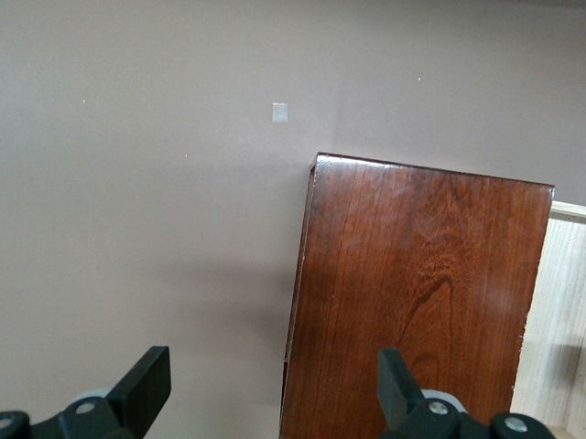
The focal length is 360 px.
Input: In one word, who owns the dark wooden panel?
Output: Unknown; the photo can't show who owns it.
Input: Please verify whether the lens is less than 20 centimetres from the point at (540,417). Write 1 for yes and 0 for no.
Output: 0
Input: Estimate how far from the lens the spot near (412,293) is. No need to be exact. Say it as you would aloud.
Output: Thirty-eight centimetres.
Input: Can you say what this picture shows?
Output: A glossy reddish-brown wooden panel stands tilted in front of a plain greyish wall, with pale wood to its right and parts of a black gripper at the bottom edge.
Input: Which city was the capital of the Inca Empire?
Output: Cusco, in present-day Peru
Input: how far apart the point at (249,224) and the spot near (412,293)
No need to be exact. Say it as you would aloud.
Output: Thirty centimetres.
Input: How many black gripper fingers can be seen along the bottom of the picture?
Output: There are two black gripper fingers.
